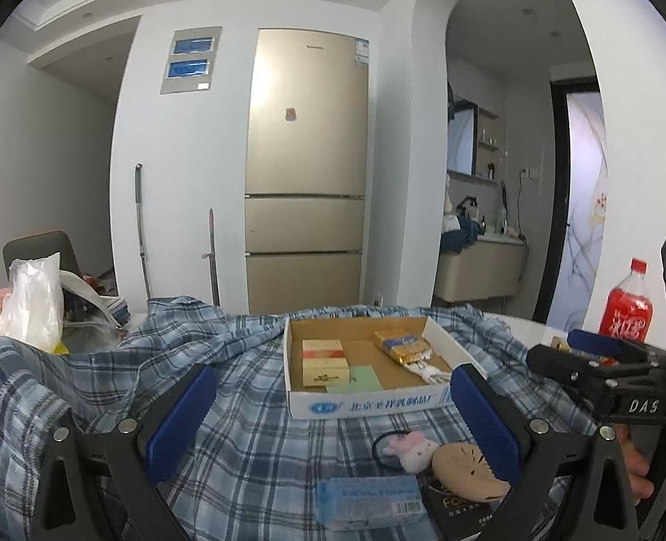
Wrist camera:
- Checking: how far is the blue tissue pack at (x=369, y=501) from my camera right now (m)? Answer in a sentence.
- Along the camera's viewing axis, the blue tissue pack at (x=369, y=501) is 0.15 m out.
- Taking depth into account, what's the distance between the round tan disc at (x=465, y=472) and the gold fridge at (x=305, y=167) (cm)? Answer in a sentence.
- The straight-line distance between the round tan disc at (x=465, y=472) and the gold fridge at (x=305, y=167) is 116 cm.
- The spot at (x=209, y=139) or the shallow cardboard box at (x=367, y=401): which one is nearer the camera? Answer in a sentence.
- When the spot at (x=209, y=139) and the shallow cardboard box at (x=367, y=401) are compared by distance to the camera, the closer is the shallow cardboard box at (x=367, y=401).
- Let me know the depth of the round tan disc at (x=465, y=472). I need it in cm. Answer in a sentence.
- The camera is separated from the round tan disc at (x=465, y=472) by 16 cm.
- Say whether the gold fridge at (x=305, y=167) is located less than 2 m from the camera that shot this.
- Yes
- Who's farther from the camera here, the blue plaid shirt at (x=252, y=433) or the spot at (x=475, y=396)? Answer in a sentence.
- When the blue plaid shirt at (x=252, y=433) and the spot at (x=475, y=396) are compared by camera distance, the farther is the blue plaid shirt at (x=252, y=433).
